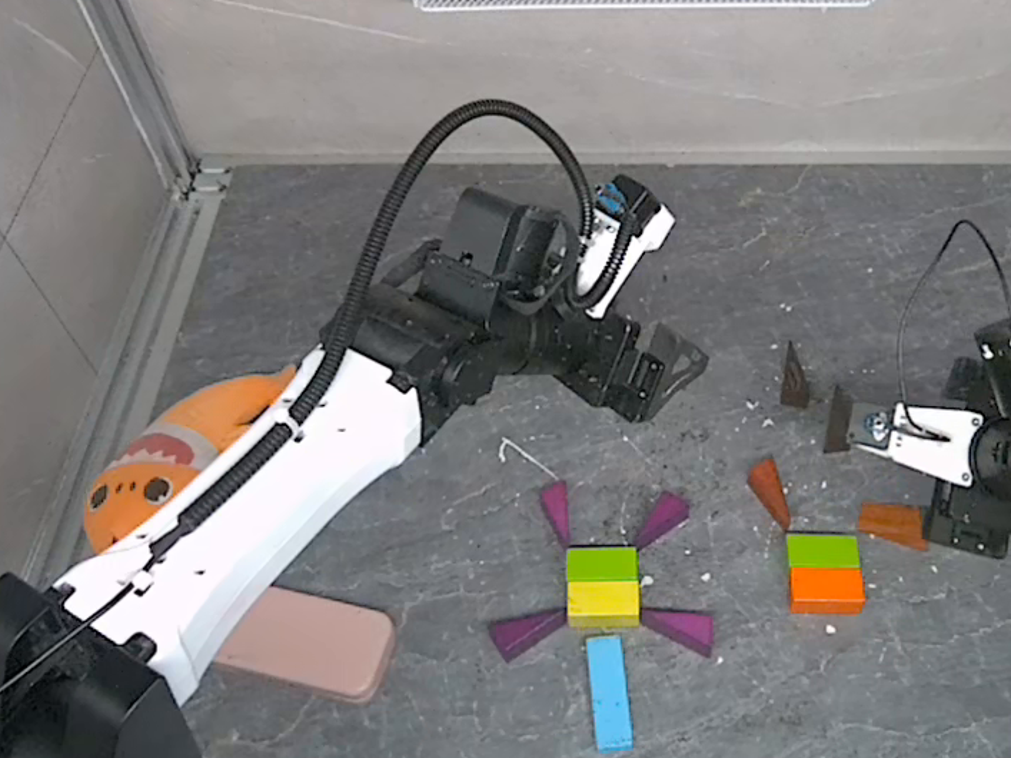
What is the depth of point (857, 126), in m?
1.237
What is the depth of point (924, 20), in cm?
112.0
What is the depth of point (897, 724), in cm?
83.5
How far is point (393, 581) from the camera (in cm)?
90.9
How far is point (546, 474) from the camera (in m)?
0.974
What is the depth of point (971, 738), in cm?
82.7
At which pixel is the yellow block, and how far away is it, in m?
(588, 605), 0.864 m
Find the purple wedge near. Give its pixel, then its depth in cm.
(512, 634), 86.0 cm
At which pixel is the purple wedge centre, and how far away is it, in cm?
(694, 631), 85.9 cm
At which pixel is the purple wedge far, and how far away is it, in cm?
(669, 511), 93.2 cm
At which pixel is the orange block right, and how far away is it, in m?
(834, 592), 0.877 m
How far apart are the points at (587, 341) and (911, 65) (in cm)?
64.8
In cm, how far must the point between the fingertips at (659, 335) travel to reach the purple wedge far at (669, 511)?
22.0
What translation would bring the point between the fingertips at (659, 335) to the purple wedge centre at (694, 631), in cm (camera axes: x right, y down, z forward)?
3.1, 25.0, 6.8
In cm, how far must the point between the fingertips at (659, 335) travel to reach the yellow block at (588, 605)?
24.8
